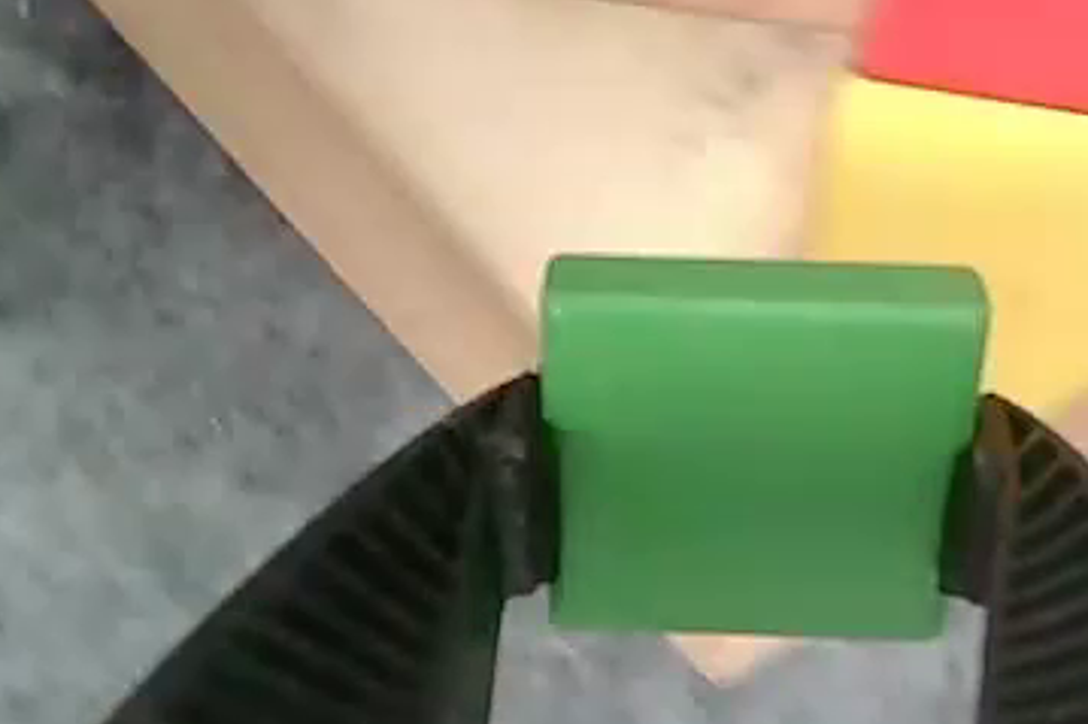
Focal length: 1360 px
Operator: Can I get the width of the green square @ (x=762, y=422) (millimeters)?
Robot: 35 mm
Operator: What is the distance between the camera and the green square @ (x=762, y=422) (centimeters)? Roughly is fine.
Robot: 12 cm
